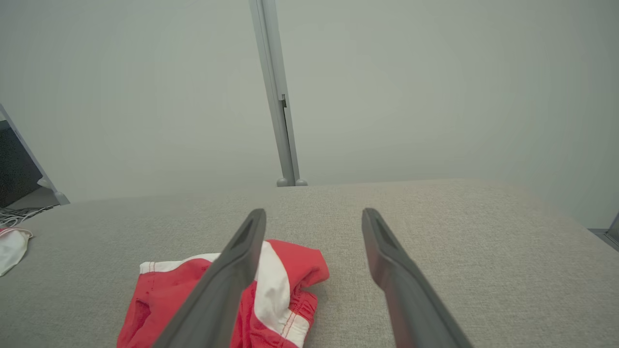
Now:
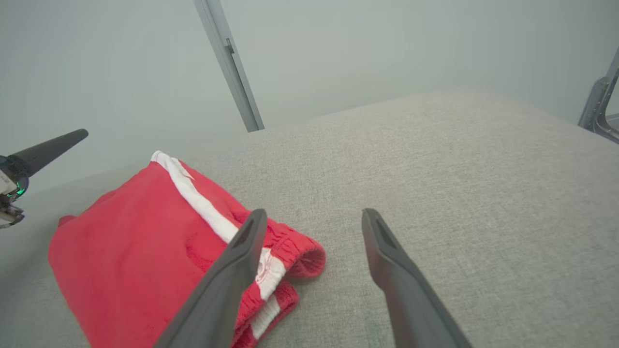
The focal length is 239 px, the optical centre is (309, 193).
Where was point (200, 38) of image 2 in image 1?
[258, 90]
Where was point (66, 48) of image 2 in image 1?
[138, 77]
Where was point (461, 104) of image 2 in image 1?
[502, 207]
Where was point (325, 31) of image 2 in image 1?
[373, 101]
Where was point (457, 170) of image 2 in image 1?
[498, 293]
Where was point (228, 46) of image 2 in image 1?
[282, 101]
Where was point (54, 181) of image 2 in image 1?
[94, 185]
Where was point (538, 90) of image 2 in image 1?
[575, 184]
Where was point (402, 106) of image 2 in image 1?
[442, 196]
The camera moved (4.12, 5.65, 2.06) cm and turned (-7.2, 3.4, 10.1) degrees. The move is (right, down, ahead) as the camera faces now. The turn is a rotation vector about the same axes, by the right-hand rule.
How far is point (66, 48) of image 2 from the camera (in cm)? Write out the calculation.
Match in image 1: (138, 77)
Lens distortion: too large to triangulate
Estimated depth ≈ 59.9 cm
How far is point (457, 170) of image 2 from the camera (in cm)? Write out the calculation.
Match in image 1: (498, 293)
Lens distortion: small
Without the rotation = (498, 293) rotated by (7.2, -3.4, -10.1) degrees = (481, 226)
Shift in y = 226 - 170 = 56 px
Pixels from centre = 226 - 193 = 33 px
Depth = (focal length · move down - pixels from centre · move ahead) / shift = (239 · 5.65 - 33 · 2.06) / 56 = (1350.35 - 67.98) / 56 = 1282.37 / 56 = 22.9 cm
